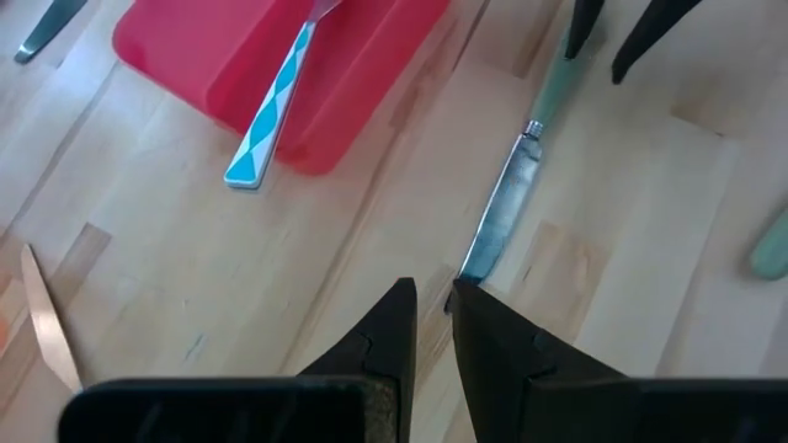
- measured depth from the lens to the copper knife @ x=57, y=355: 10 inches
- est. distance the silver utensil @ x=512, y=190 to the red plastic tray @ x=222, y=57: 8 inches
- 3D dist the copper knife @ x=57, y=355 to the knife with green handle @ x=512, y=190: 12 inches
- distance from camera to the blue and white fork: 7 inches
